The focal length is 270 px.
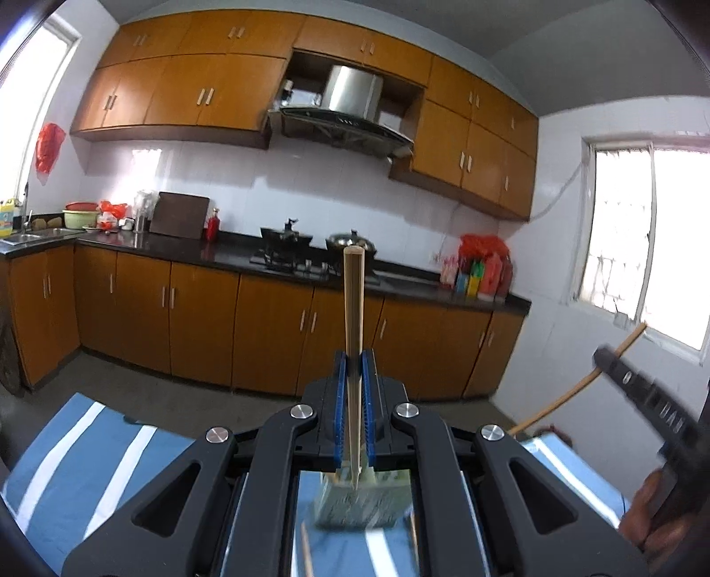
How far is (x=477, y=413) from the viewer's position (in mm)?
1733

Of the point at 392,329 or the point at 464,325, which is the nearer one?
the point at 392,329

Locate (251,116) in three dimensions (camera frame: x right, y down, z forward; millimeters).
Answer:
(-576, -961, 1243)

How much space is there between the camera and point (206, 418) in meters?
1.139

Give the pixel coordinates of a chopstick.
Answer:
(354,320)

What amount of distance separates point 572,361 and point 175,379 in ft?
8.175

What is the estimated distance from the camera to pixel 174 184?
153.1 centimetres

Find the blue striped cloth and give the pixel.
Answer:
(80, 448)

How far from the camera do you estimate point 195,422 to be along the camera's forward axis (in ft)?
3.548

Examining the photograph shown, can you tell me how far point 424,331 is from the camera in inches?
62.21

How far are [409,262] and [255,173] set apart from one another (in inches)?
51.16

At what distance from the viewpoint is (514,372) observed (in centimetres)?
176.8

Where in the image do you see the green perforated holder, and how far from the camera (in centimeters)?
(362, 502), 26.6 centimeters

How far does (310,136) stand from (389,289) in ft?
3.676

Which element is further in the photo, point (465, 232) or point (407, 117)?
point (465, 232)

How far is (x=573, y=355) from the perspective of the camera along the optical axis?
4.295 ft

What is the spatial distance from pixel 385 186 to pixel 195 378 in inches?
70.66

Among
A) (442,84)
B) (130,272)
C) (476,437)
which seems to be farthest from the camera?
(442,84)

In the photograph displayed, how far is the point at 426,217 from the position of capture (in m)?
2.021

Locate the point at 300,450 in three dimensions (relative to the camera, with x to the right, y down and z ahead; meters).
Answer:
(-0.014, 0.043, 0.063)
